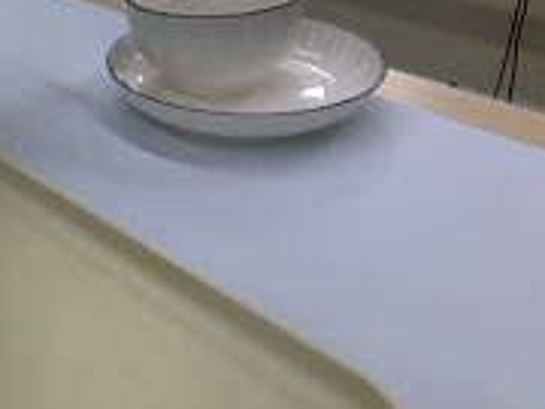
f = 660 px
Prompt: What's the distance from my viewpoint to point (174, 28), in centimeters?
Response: Approximately 36.9 centimeters.

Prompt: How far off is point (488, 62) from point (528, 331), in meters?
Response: Roughly 1.343 meters in a straight line.

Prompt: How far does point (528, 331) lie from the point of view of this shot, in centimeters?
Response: Approximately 27.5 centimeters.

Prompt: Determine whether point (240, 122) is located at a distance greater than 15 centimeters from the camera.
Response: Yes.

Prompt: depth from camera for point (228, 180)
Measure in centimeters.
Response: 35.7 centimeters or so.

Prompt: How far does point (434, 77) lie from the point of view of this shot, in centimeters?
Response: 159.0 centimeters.

